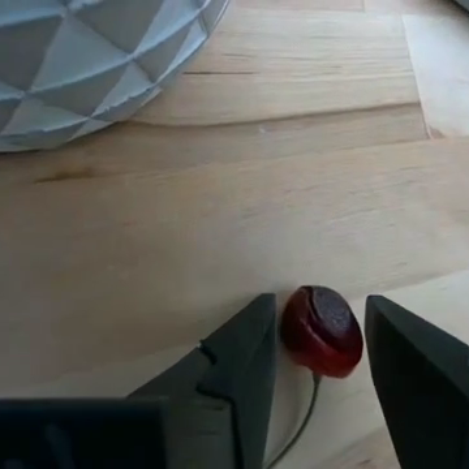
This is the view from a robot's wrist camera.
**What's the lateral misalignment of the white faceted pot at <0, 76> relative to the jaws?
a) right 0.049 m
b) left 0.049 m**
b)

**Euclidean distance, fingertips → the red cherry at <322, 338>?**
0.009 m.

**Estimate the vertical offset, in the gripper's own frame, from the end-effector axis to the white faceted pot at <0, 76>.
a) up 0.057 m
b) down 0.057 m**
a)

